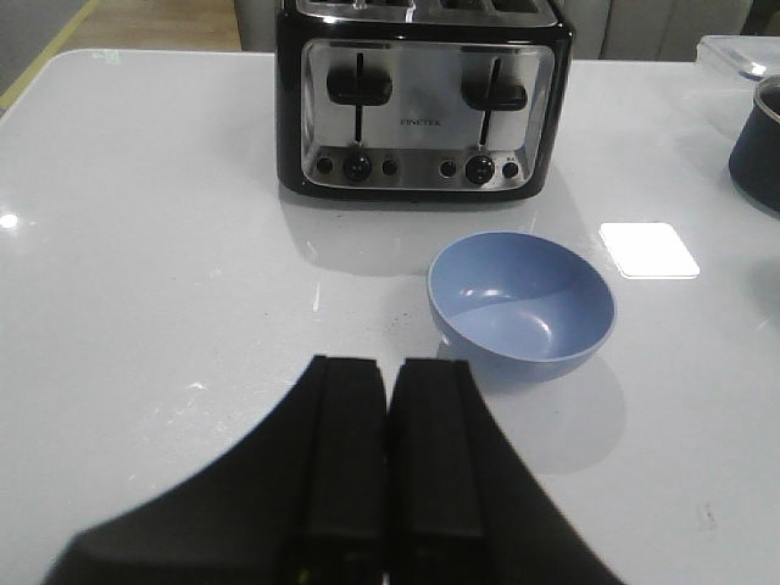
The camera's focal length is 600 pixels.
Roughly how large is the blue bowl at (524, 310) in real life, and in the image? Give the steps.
Real size ≈ 13.1 cm
Opposite edges: (428, 275), (607, 335)
Size in pixels = √((607 - 428)² + (335 - 275)²) = 189 px
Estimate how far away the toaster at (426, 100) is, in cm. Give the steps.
Real size ≈ 25.4 cm
Opposite edges: (276, 100), (561, 100)
Size in pixels = 561 - 276 = 285 px
Distance = focal length · real size / size in pixels = 600 · 25.4 / 285 = 53.5 cm
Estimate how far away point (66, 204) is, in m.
0.566
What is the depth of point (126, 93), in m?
0.737
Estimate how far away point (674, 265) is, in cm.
55.6
